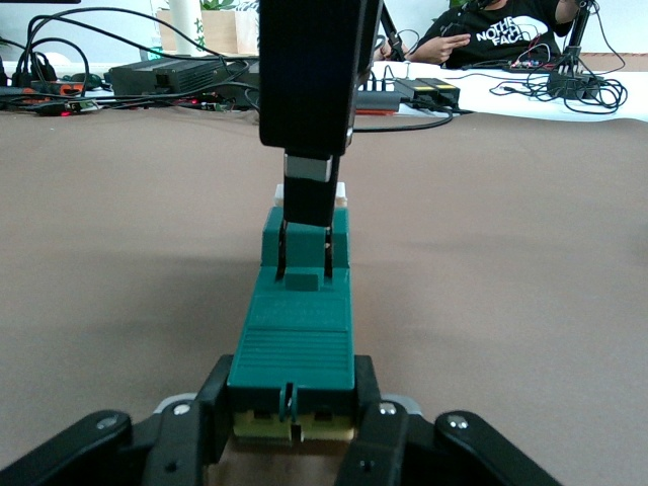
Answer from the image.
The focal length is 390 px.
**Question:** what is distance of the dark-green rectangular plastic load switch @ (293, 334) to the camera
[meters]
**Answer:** 0.147 m

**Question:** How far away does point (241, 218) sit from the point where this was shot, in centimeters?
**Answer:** 29.7 cm

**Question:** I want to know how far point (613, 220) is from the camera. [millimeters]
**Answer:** 295 mm

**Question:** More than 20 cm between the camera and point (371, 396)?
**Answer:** Nope

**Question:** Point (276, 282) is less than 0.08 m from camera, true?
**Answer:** Nope

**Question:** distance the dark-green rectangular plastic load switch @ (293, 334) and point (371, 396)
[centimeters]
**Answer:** 3.7 cm

